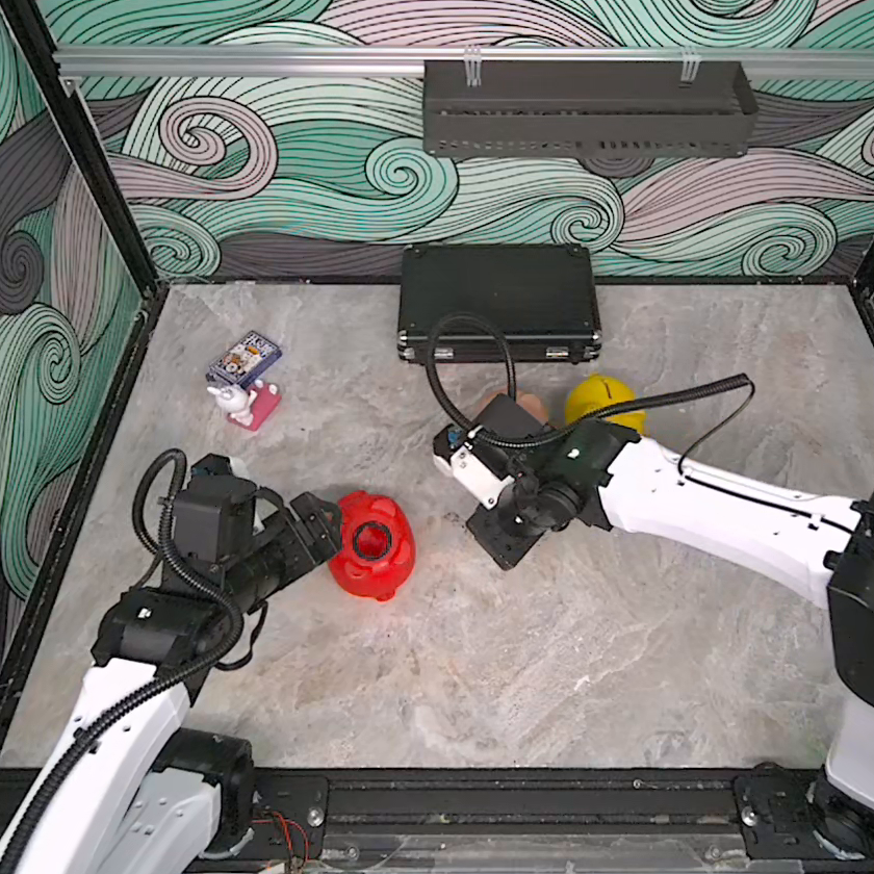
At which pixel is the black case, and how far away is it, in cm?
(492, 303), 114.5 cm
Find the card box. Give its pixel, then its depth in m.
(253, 354), 1.122 m
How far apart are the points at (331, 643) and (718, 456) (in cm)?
55.5
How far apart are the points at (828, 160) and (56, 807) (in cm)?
115.7
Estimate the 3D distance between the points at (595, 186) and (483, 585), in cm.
61.8
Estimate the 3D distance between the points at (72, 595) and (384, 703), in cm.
40.1
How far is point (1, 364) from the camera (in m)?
0.906
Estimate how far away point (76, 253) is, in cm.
107.0
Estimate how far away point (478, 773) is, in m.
0.786
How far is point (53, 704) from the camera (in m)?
0.822
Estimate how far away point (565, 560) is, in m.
0.935
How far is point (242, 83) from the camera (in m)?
1.017
